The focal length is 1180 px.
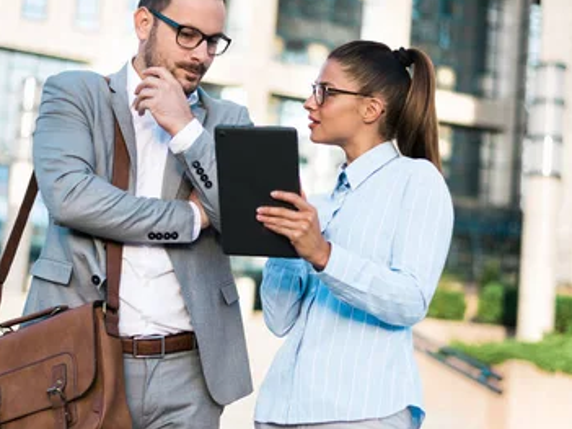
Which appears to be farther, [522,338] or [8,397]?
[522,338]

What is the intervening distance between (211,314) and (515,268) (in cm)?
3968

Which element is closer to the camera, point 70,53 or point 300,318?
point 300,318

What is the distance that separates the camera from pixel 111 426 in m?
2.94

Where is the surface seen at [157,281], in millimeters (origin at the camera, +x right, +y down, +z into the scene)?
(-349, 181, 3202)

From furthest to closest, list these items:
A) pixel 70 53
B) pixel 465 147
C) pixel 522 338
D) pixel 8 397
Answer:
pixel 465 147, pixel 70 53, pixel 522 338, pixel 8 397

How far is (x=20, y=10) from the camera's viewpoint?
3630 centimetres

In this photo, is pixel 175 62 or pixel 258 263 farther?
pixel 258 263

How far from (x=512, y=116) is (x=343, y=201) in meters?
40.3

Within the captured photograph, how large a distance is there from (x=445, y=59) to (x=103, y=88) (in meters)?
39.8

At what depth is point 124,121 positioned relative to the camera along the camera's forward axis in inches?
130

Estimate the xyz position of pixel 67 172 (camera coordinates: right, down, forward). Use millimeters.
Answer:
(-584, -113, 3140)

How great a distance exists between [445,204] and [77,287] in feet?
3.33

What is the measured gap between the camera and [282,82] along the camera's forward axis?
3758 cm

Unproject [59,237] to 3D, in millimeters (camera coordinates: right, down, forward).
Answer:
(-624, 63, 3238)

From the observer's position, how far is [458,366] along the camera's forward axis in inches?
817

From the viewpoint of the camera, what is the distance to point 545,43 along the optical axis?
33263mm

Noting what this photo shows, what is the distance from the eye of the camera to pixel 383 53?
3288 mm

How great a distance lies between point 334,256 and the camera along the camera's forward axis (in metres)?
2.89

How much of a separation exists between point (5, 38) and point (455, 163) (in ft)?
53.8

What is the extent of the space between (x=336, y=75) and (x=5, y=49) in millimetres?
34927

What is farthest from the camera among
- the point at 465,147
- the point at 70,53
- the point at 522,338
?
the point at 465,147

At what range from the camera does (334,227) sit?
3247mm
